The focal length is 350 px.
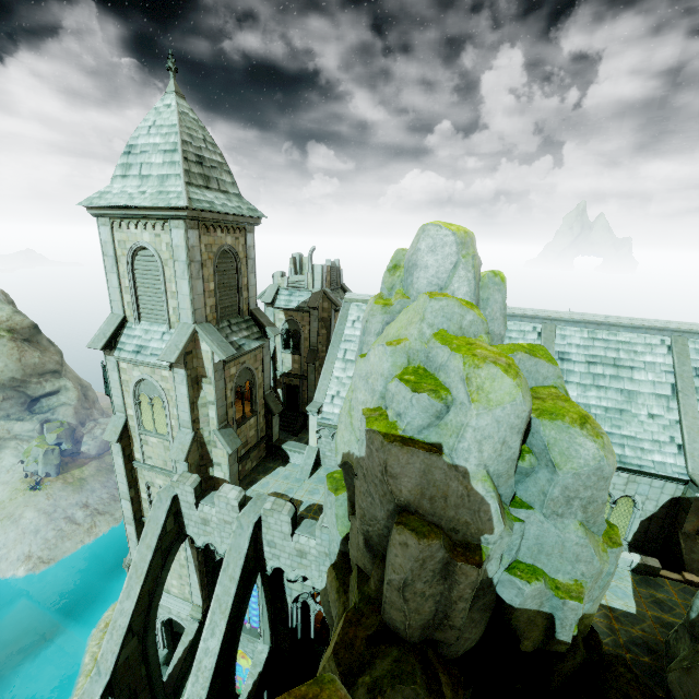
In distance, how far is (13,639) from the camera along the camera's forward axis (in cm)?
4003

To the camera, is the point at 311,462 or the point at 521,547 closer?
the point at 521,547

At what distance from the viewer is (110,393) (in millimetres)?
17422

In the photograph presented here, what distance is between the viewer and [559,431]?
842 centimetres

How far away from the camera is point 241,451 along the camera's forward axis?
19.1m

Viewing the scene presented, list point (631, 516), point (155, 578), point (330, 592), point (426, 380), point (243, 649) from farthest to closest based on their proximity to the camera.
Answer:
point (243, 649) → point (631, 516) → point (155, 578) → point (330, 592) → point (426, 380)

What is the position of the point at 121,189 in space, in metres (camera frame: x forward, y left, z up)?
(15.17, 9.89, 6.95)

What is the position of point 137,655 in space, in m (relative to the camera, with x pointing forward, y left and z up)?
(15.01, 9.12, -13.16)

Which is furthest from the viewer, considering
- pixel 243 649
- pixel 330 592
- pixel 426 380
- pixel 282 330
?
pixel 282 330

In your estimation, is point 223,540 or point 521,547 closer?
point 521,547

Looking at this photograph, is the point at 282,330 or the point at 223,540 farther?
the point at 282,330

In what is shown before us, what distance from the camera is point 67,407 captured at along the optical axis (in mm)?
58375

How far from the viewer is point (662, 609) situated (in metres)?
13.3

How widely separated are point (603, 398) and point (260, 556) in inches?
712

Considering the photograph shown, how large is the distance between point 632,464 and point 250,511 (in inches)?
681

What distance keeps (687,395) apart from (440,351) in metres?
16.1

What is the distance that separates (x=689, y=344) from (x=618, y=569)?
1158 cm

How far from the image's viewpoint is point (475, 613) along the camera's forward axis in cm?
928

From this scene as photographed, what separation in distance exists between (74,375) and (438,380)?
75.0 metres

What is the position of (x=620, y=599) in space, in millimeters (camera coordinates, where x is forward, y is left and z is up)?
(13625, -10581, -9729)

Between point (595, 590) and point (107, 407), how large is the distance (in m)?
90.1

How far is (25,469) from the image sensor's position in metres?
50.8

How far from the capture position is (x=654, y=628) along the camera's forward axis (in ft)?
41.4
